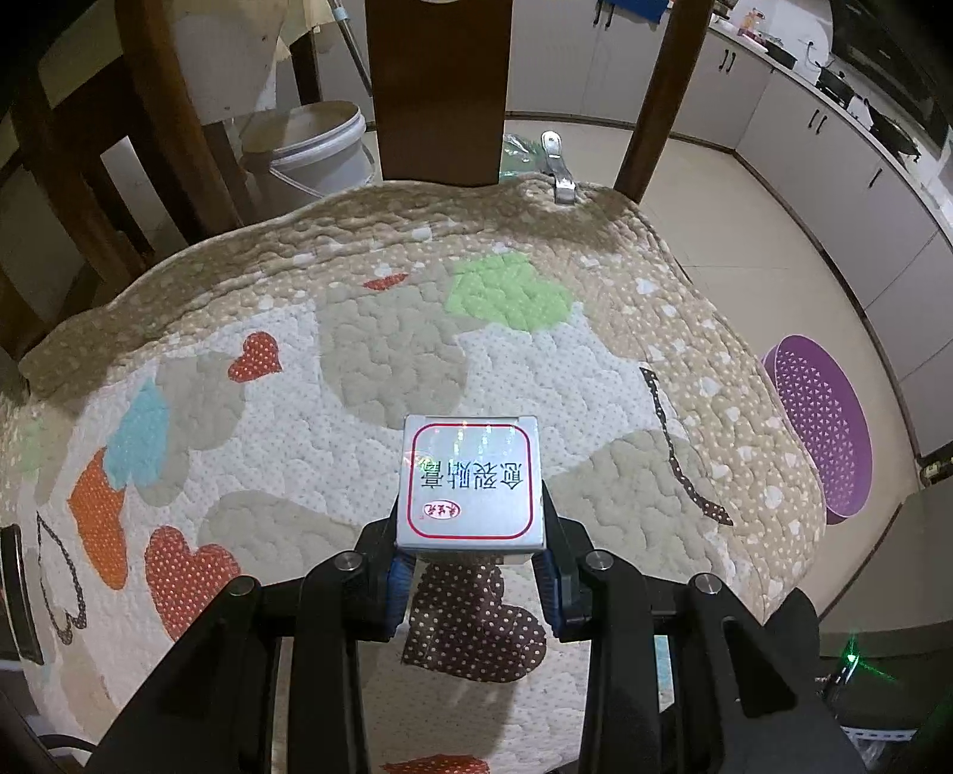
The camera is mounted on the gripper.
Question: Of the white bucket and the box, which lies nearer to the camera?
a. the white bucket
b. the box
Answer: b. the box

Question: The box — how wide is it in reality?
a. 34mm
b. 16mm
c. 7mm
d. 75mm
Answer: a. 34mm

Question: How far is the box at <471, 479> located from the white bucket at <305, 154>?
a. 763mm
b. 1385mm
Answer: a. 763mm

